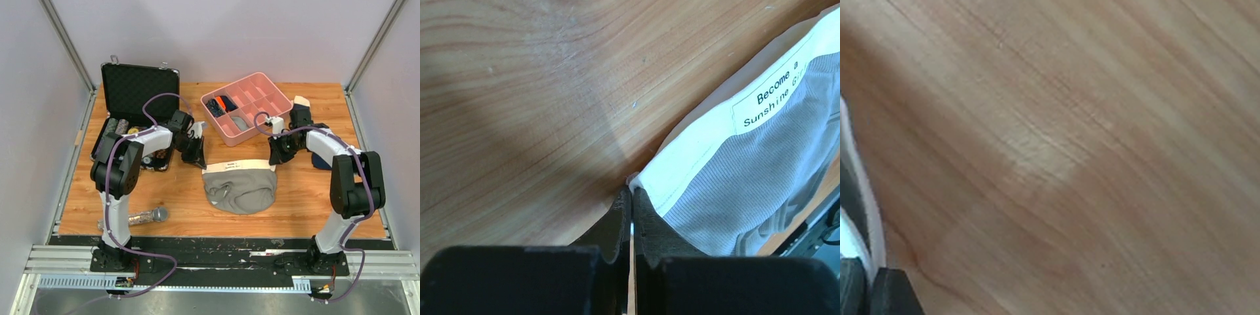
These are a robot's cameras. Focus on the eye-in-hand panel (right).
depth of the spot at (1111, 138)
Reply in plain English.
The spot at (1111, 138) appears at a camera distance of 0.171 m.
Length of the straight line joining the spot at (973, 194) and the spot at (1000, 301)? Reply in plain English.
Between the spot at (973, 194) and the spot at (1000, 301), the distance is 0.031 m.
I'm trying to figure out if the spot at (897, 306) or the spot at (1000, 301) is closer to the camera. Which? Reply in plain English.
Of the spot at (897, 306) and the spot at (1000, 301), the one in front from the camera's view is the spot at (897, 306).
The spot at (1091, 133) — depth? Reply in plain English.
From the lens, the spot at (1091, 133) is about 0.171 m away.
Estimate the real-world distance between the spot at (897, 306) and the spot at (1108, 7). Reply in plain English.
The segment joining the spot at (897, 306) and the spot at (1108, 7) has a length of 0.088 m.
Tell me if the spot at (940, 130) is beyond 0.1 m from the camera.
yes
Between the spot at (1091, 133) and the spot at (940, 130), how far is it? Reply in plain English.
The spot at (940, 130) and the spot at (1091, 133) sit about 0.037 m from each other.
